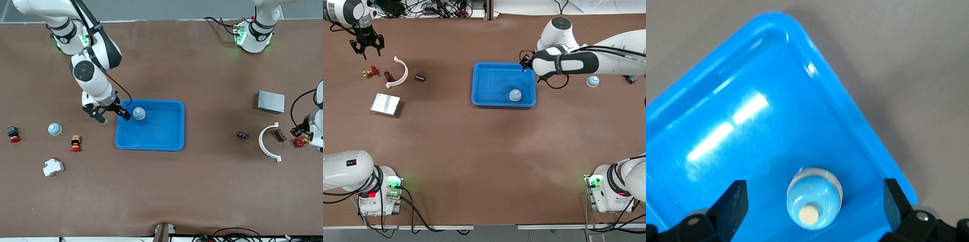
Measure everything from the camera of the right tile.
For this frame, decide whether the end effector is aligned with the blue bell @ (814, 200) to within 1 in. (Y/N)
N
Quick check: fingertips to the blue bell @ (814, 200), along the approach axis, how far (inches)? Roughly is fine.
3 in
